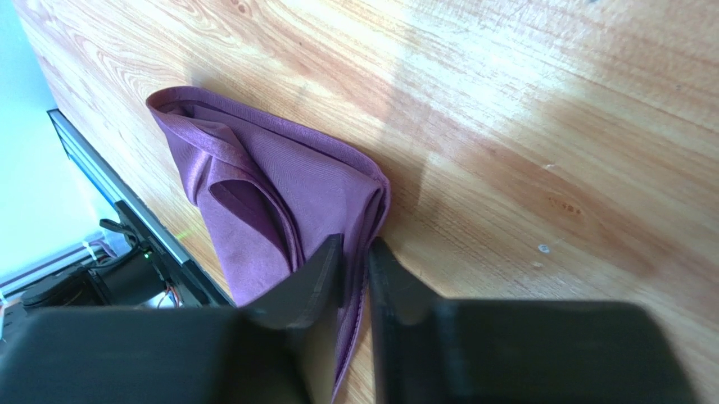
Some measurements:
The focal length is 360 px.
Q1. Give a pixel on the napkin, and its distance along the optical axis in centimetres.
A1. (278, 185), 17.2 centimeters

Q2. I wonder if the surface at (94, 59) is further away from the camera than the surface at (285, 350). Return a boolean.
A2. true

